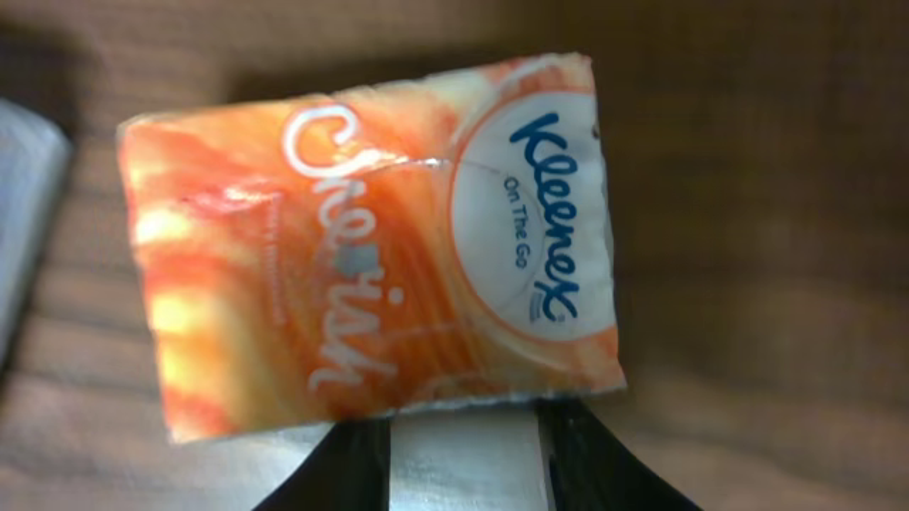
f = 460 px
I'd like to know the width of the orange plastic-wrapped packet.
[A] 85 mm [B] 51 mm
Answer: [B] 51 mm
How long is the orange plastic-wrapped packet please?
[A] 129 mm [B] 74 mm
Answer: [B] 74 mm
